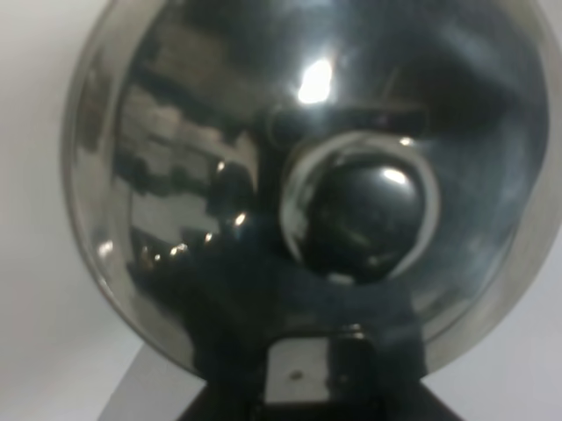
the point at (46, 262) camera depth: 20cm
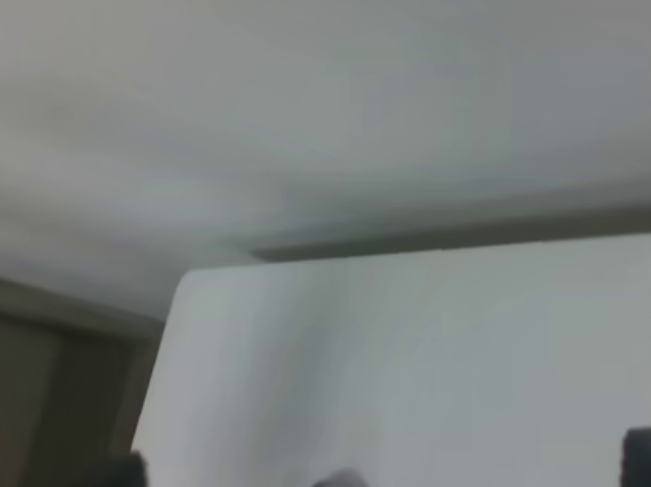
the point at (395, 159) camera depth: 60cm
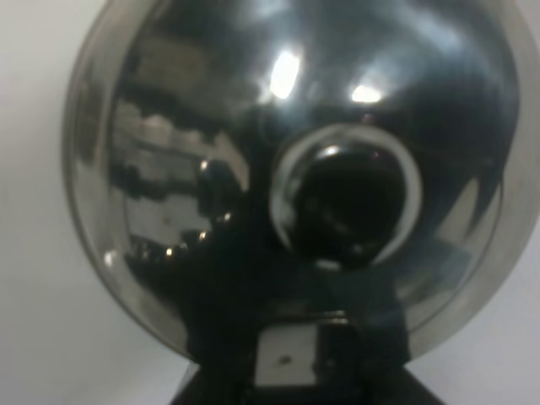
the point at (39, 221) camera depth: 17cm
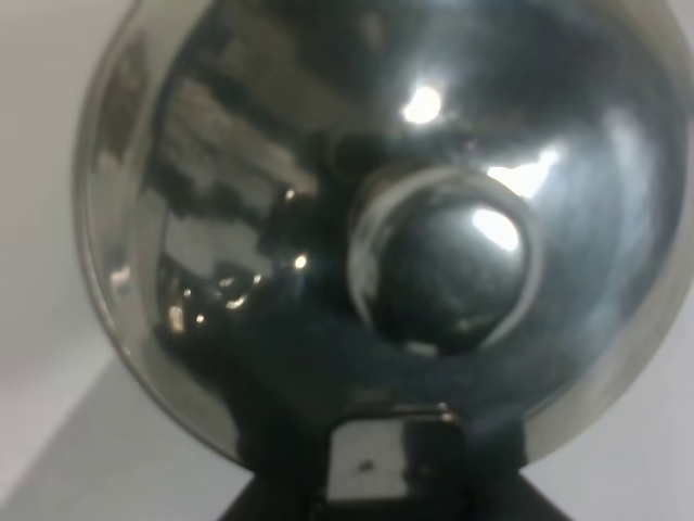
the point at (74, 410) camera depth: 27cm
